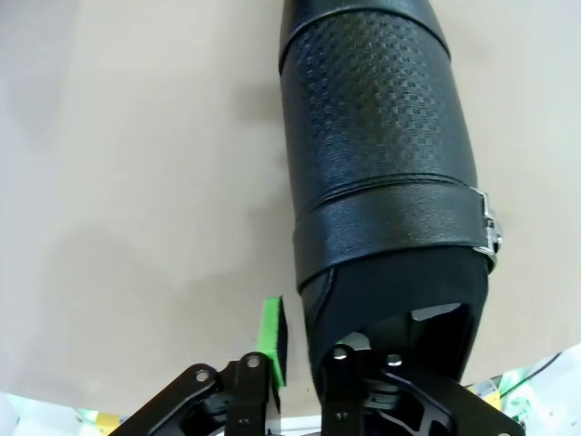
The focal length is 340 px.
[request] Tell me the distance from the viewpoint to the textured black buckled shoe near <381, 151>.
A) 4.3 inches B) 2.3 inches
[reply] A) 4.3 inches
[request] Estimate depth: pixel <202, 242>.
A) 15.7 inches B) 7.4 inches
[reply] B) 7.4 inches
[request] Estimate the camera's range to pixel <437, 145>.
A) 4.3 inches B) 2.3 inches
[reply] A) 4.3 inches
